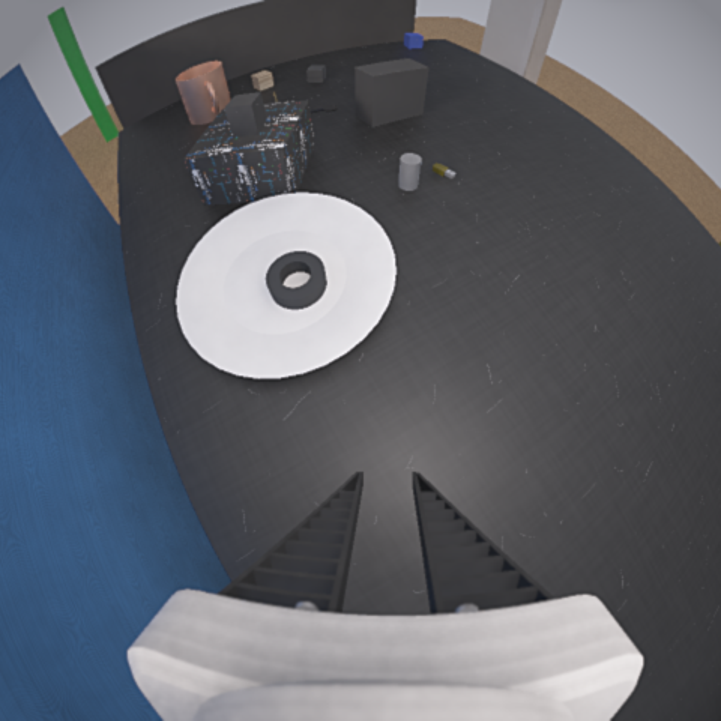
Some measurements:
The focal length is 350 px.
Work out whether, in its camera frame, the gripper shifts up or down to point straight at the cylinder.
I'd say up.
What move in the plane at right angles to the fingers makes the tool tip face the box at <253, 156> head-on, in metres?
Move 0.152 m left and 0.278 m up to align with the box at <253, 156>.
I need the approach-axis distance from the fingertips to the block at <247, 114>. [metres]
About 0.157 m, forward only.
